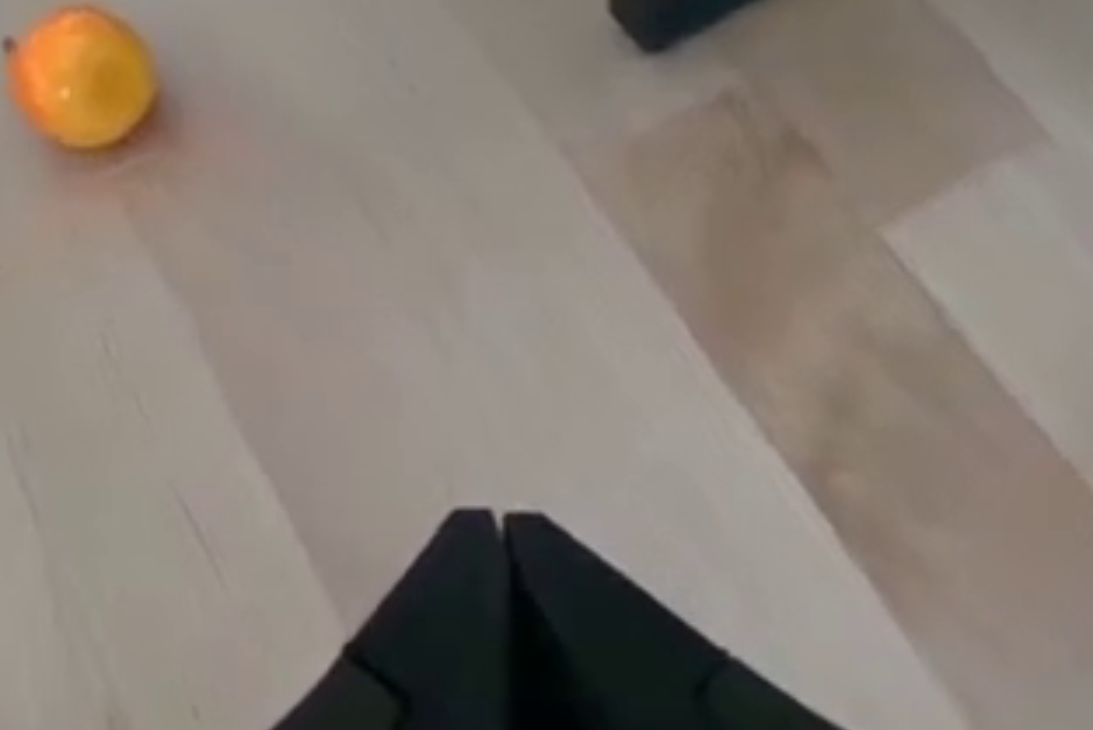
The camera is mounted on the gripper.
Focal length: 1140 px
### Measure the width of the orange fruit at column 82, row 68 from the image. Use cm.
Looks like 3.1 cm.

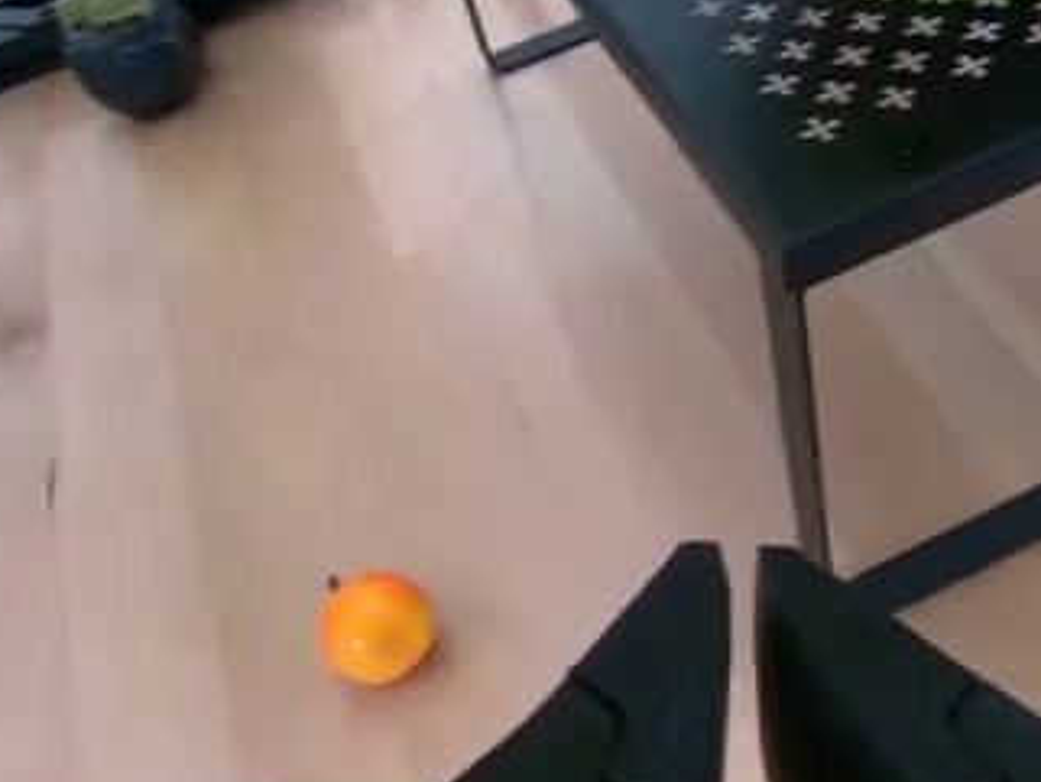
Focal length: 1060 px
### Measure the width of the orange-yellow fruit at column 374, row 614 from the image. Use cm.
Looks like 2.9 cm.

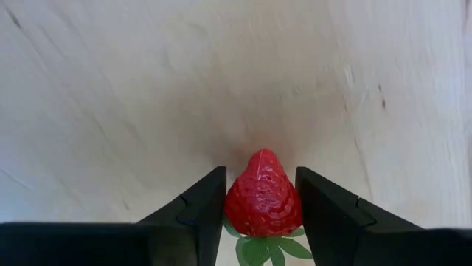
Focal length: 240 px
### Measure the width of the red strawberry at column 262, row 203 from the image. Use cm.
Looks like 2.7 cm.

